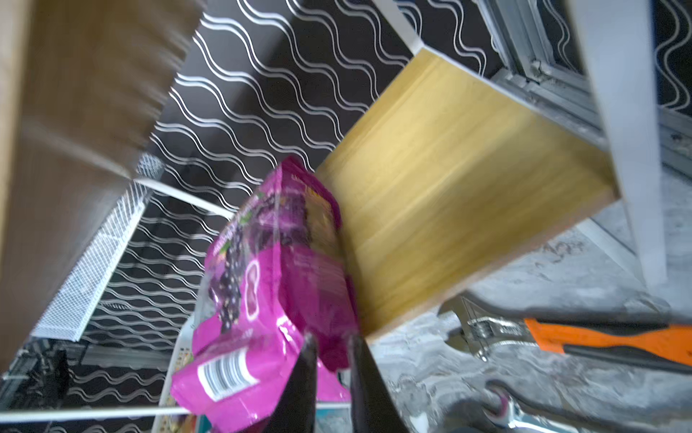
<question>Tell me the distance between the orange-handled wrench near <599, 337> and the purple pouch near <273, 280>.
a) 387 mm
b) 243 mm
c) 986 mm
d) 618 mm</question>
<answer>b) 243 mm</answer>
<question>What depth does the camera see the orange-handled wrench near <599, 337> at?
a) 180 mm
b) 358 mm
c) 91 mm</question>
<answer>a) 180 mm</answer>
<question>What's the as-the-crow-flies distance from the point at <236, 337> to the point at <322, 312>?
a) 64 mm
b) 46 mm</question>
<answer>a) 64 mm</answer>
